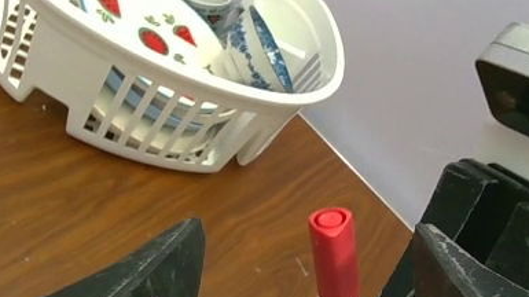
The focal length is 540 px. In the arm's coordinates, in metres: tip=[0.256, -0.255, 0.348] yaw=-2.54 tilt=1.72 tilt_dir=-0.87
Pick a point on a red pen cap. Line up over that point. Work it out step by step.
Red pen cap: at (331, 224)
Spot straight below the gripper: (306, 234)
Gap right in the image ≈ 0.004 m
Gap up in the image ≈ 0.000 m
Image right, in the arm's axes = (cos(yaw), sin(yaw)) = (cos(-2.54), sin(-2.54)) = (-0.824, -0.566)
Image up, in the arm's axes = (-sin(yaw), cos(yaw)) = (0.566, -0.824)
Move = gap right * image right + gap up * image up = 0.004 * (-0.824, -0.566) + 0.000 * (0.566, -0.824) = (-0.003, -0.002) m
New position = tip + move = (0.256, -0.255) + (-0.003, -0.002) = (0.253, -0.257) m
Distance to move = sqrt((-0.003)^2 + (-0.002)^2) = 0.004 m
Lined up before moving (within 0.02 m)? 0.004 < 0.02, so yes
